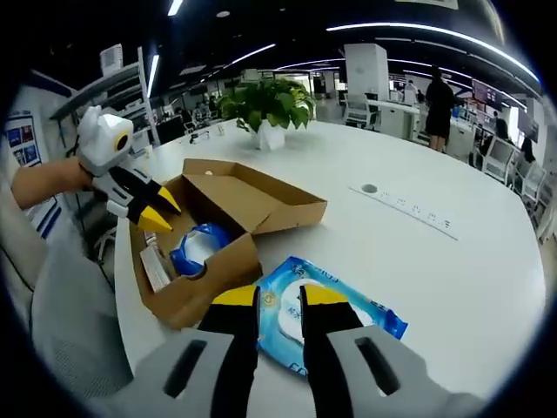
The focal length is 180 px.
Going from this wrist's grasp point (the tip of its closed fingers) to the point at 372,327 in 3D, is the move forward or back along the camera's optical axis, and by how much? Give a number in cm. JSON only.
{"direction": "back", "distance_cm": 7.7}

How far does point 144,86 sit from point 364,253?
8.332 feet

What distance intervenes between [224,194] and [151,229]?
15.2cm

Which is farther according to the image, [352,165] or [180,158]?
[180,158]

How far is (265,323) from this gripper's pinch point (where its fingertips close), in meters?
0.079

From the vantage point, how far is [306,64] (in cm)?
478.4

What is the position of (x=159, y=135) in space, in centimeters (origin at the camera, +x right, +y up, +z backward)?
(-170.8, 100.6, -207.8)

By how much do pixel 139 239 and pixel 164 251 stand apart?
2.27 inches

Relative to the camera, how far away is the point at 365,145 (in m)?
0.654

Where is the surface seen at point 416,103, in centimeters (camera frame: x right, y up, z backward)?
(378.1, 283.1, -339.6)

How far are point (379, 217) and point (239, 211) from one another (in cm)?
26.2

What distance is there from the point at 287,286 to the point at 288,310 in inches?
1.23

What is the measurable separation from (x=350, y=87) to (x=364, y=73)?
2.136 feet

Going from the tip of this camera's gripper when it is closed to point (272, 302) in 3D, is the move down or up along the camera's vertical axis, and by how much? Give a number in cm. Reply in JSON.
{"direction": "down", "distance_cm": 5.0}

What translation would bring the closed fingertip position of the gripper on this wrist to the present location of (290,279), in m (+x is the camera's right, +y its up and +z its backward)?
(0.002, -0.033, -0.078)

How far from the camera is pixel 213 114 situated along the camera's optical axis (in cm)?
547.2

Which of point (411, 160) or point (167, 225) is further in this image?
point (411, 160)

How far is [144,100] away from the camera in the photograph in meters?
1.433

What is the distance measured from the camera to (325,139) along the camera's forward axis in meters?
0.749

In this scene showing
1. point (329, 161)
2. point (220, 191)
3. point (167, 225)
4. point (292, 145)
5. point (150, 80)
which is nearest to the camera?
point (167, 225)

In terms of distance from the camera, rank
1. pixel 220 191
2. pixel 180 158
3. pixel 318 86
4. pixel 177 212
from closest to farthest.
pixel 177 212, pixel 220 191, pixel 180 158, pixel 318 86

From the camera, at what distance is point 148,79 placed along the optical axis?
331.1cm

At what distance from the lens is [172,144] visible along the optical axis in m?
1.268

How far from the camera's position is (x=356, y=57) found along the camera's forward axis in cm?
355.4

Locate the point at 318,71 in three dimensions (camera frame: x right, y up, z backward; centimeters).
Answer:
(131.5, 444.3, -480.1)

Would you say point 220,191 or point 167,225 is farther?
point 220,191

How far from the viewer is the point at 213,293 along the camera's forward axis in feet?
0.644
